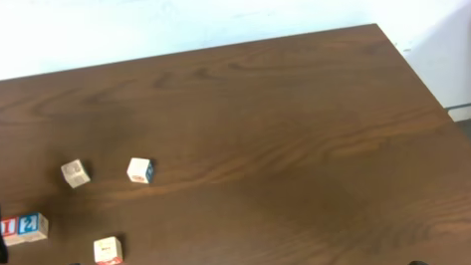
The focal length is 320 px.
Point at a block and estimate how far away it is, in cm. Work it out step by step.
Location: (108, 247)
Endpoints: (95, 253), (120, 250)
Size in the image = sqrt((120 - 95)^2 + (253 - 250)^2) = 25 px
Real size ≈ 3.5 cm
Distance from the camera = focal length * real size / size in the image = 320 * 3.5 / 25 = 44.8 cm
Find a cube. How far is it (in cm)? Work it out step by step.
Location: (32, 222)
Endpoints: (33, 213), (33, 240)
Size in the image = 240 - 213 = 27 px
Real size ≈ 4.0 cm
Distance from the camera = focal length * real size / size in the image = 320 * 4.0 / 27 = 47.4 cm
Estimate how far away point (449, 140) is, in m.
0.602
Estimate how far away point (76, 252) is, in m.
0.480
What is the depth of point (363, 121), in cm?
62.6
